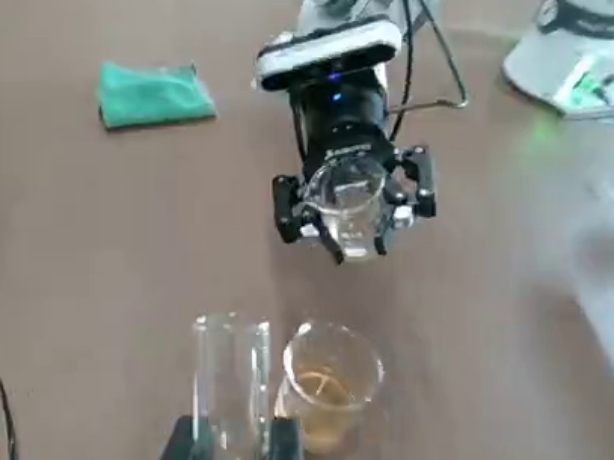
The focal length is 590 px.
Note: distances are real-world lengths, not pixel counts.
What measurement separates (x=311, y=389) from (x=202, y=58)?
55.1 centimetres

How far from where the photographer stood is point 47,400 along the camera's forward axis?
0.493 metres

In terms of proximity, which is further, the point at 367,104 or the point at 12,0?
the point at 12,0

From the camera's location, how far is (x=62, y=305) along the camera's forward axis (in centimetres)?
55.9

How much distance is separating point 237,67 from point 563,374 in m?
0.596

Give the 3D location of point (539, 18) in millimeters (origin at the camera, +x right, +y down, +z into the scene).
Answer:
(349, -318, 919)

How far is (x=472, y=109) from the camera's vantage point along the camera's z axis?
90.6cm

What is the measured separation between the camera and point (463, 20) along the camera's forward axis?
1090mm

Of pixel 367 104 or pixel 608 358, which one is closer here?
pixel 367 104

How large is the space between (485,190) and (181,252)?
16.05 inches

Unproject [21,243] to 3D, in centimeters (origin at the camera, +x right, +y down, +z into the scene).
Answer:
(-30.0, 1.4, 59.7)

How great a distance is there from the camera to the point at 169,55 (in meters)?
0.863

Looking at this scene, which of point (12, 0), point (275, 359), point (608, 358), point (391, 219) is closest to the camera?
point (391, 219)

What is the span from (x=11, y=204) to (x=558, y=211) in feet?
2.209

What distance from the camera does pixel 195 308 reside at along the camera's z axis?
23.02 inches

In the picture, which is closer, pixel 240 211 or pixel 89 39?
pixel 240 211

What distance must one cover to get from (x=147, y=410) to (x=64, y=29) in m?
0.623

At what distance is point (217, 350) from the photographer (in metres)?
0.136

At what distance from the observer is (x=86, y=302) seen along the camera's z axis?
0.565 m

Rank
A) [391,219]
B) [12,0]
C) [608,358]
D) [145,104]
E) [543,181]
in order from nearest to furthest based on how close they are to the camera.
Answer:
1. [391,219]
2. [608,358]
3. [145,104]
4. [543,181]
5. [12,0]

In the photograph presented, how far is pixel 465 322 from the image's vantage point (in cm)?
63.7

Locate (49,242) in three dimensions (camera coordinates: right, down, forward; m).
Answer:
(-0.274, 0.013, 0.605)

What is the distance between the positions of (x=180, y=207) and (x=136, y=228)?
5.8 cm
